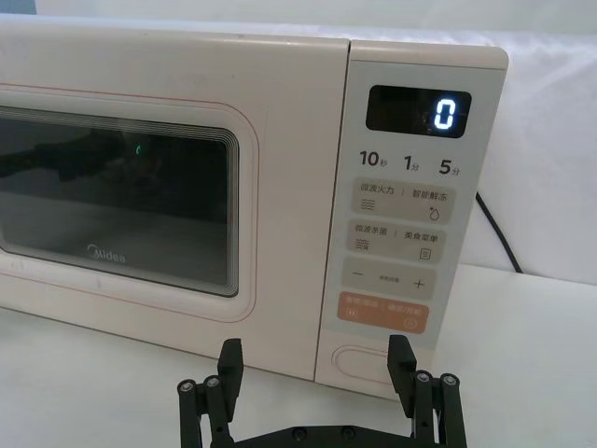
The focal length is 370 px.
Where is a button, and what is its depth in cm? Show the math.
Position in the image: (423, 203)
Edges: (352, 193), (452, 207)
Size in the image = sqrt((452 - 352)^2 + (207 - 193)^2) = 101 px
Real size ≈ 5.8 cm
Depth = focal length * real size / size in the image = 370 * 5.8 / 101 = 21.2 cm
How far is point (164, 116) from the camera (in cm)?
23.6
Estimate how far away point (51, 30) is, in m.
0.230
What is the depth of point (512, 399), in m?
0.305
